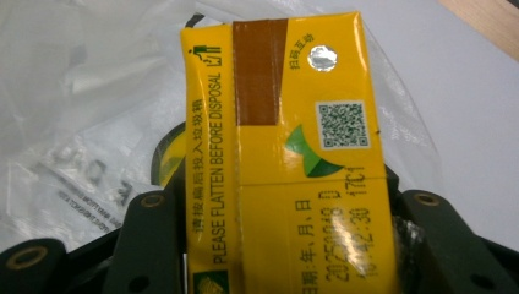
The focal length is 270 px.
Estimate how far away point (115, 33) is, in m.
0.186
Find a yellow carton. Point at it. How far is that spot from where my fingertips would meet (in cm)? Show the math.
Where the fingertips would meet: at (280, 162), depth ≈ 11.2 cm
Yellow carton: at (290, 232), depth ≈ 6.5 cm
Ahead = object depth − fingertip depth = 6.5 − 11.2 = -4.7 cm
Right of the fingertips ≈ -0.1 cm
Down from the fingertips ≈ 1.4 cm
Total distance = √(ahead² + right² + down²) = √((-4.7)² + (-0.1)² + 1.4²) = 4.9 cm
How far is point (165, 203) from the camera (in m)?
0.074
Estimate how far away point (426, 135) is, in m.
0.185
